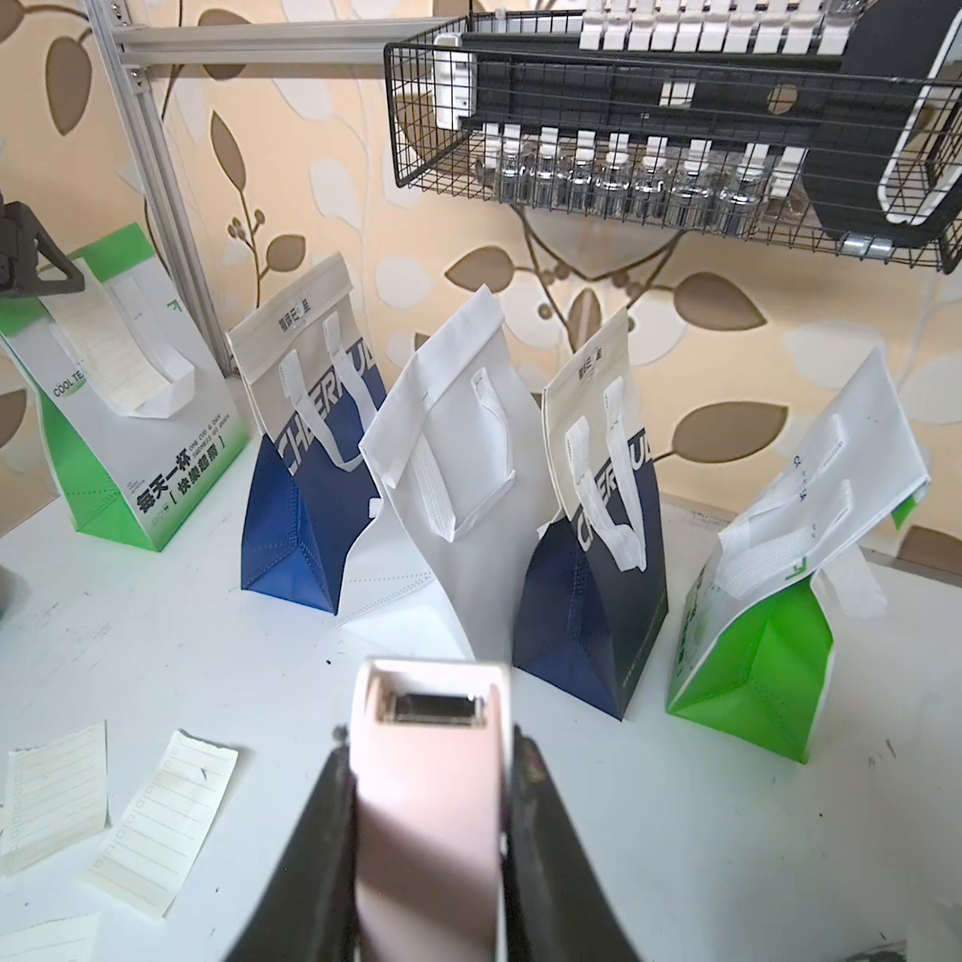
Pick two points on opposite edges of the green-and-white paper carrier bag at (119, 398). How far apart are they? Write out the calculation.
Physical span ≈ 20.9 cm
Opposite edges: (45, 440), (208, 350)
Span in the image = √((208 − 45)² + (440 − 350)²) = 186 px
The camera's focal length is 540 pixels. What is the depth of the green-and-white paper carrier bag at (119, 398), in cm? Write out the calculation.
Depth = focal length × physical span / span in the image = 540 × 20.9 / 186 = 60.7 cm
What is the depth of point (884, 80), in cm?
27.8
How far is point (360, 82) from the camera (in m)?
0.565
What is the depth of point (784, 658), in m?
0.373
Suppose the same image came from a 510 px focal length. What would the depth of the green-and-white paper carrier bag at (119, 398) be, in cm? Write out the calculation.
Depth = focal length × physical span / span in the image = 510 × 20.9 / 186 = 57.3 cm
